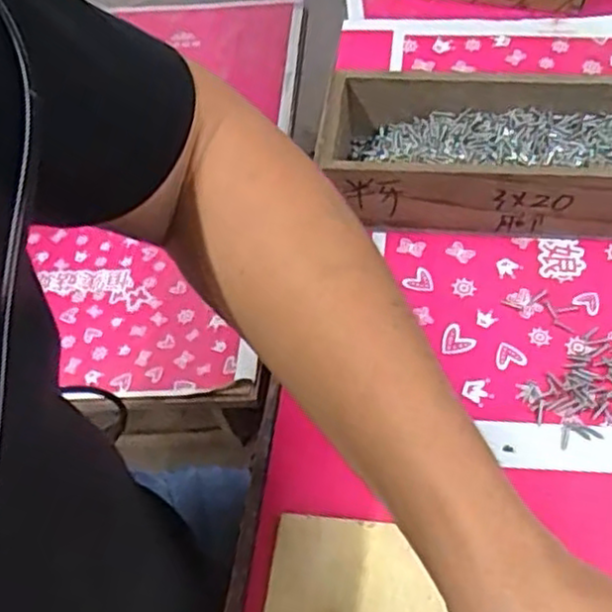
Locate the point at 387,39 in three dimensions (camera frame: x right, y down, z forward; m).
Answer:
(0.075, -0.244, 0.643)

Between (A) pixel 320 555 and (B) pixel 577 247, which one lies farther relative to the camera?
(B) pixel 577 247

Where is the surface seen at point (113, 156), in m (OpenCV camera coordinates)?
(-0.076, -0.059, 0.294)

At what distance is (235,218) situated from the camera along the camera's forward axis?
295mm

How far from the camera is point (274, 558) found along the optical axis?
14.82 inches

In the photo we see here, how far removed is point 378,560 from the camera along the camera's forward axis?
1.202ft

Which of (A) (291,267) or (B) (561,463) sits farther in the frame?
(B) (561,463)

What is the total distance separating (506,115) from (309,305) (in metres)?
0.303

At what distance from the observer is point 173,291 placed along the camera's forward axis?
2.730 ft

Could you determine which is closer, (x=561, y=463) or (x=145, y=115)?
(x=145, y=115)

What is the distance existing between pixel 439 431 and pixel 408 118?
0.340 meters

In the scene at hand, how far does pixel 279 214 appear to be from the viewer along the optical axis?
286 mm

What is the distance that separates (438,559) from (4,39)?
0.721 feet

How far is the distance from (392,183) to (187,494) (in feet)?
0.845

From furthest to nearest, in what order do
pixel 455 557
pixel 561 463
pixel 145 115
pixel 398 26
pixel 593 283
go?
pixel 398 26 > pixel 593 283 > pixel 561 463 > pixel 145 115 > pixel 455 557

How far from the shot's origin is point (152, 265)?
0.864 meters

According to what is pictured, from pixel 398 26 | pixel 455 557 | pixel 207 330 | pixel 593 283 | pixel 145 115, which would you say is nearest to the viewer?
pixel 455 557

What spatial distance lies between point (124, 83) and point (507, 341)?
0.279 metres

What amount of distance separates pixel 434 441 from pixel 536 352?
220mm

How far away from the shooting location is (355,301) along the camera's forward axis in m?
0.280

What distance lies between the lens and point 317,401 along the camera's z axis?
11.11 inches

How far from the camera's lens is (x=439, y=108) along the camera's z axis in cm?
51.4

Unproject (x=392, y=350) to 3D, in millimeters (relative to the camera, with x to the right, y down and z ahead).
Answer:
(33, 17, 268)
